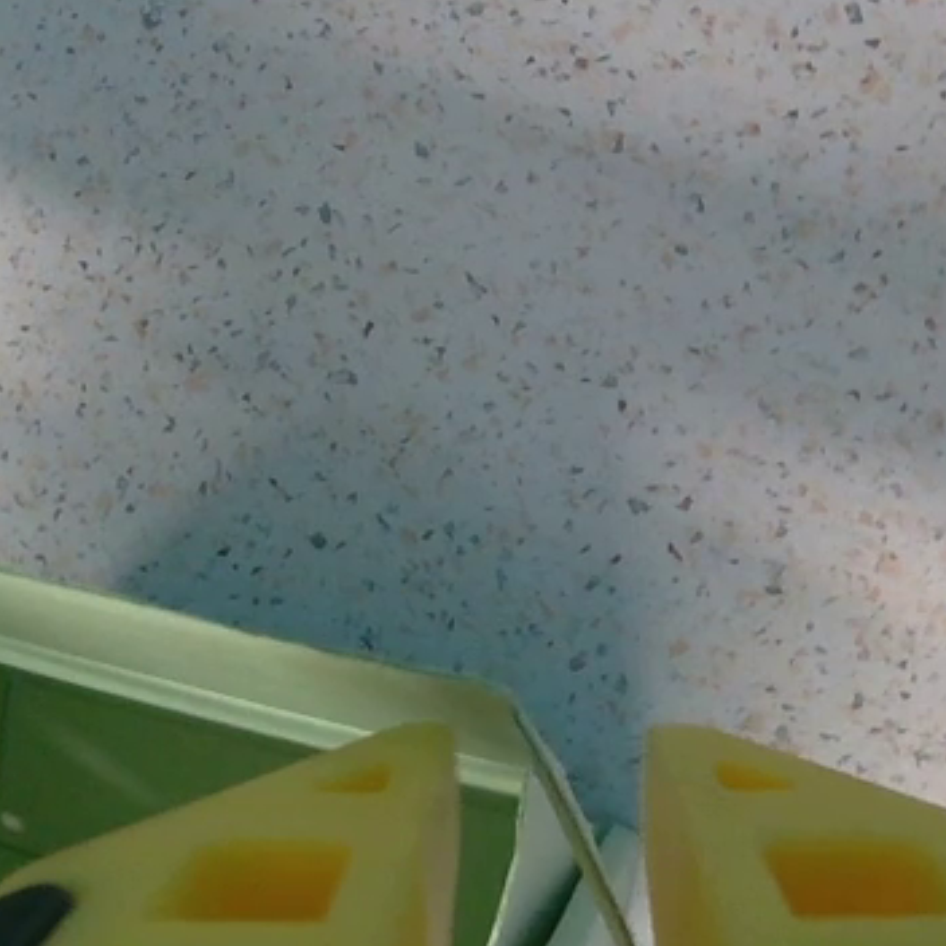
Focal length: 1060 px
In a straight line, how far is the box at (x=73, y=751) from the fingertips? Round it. 7 inches away.
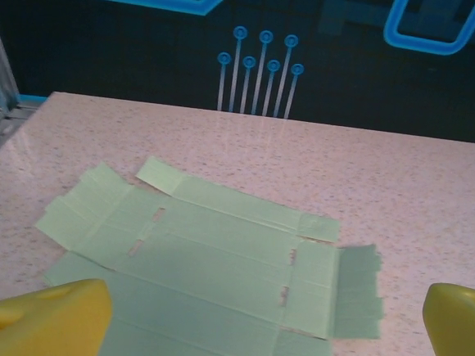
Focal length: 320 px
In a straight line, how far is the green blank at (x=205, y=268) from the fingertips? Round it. 8 inches away.
